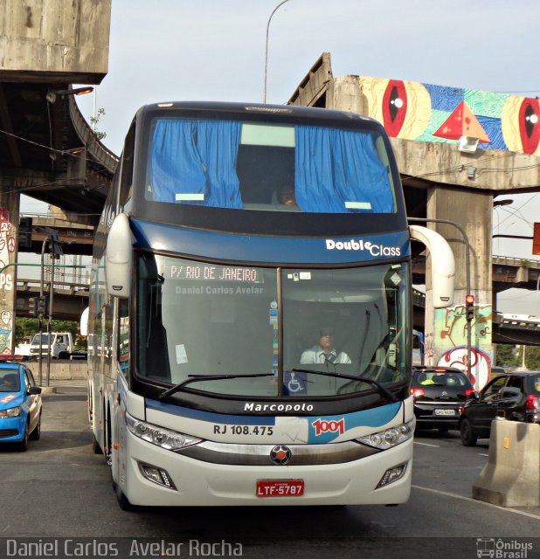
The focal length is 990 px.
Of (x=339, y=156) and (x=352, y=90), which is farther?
(x=352, y=90)

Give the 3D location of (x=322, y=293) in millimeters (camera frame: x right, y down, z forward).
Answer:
(446, 114, 8359)

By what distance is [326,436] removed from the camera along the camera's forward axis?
7977 mm

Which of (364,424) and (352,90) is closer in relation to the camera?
(364,424)

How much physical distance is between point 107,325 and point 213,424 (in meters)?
3.79

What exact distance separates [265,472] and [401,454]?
4.01 feet

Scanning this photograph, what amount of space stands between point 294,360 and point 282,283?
652 millimetres

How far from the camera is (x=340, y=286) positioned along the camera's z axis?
8.45 m

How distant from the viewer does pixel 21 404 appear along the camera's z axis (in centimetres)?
1633

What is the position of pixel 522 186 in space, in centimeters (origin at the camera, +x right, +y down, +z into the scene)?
(1108, -407, 4341)

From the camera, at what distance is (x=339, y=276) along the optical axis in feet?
27.7

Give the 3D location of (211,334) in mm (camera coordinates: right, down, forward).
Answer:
(-487, 458, 8188)

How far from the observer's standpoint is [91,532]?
8.73 m

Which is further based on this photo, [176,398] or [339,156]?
[339,156]

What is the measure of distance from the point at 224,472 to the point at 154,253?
193 centimetres

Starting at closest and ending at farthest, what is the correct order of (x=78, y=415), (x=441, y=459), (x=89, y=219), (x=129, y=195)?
(x=129, y=195) < (x=441, y=459) < (x=78, y=415) < (x=89, y=219)

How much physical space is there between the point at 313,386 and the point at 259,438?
0.63 metres

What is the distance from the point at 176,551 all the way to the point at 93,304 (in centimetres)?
818

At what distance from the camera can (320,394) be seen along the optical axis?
8.09 metres

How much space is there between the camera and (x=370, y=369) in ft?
27.3

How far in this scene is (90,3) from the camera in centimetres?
2914

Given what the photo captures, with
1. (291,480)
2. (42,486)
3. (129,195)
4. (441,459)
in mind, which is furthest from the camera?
(441,459)

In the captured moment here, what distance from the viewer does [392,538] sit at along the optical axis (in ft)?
28.6
